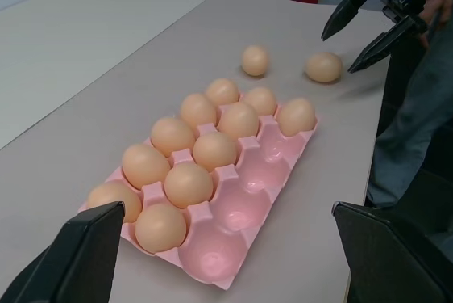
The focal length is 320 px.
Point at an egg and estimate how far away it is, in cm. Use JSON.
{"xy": [144, 166], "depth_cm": 26.5}
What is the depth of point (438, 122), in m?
0.831
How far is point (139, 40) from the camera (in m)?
0.515
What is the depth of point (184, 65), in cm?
46.4
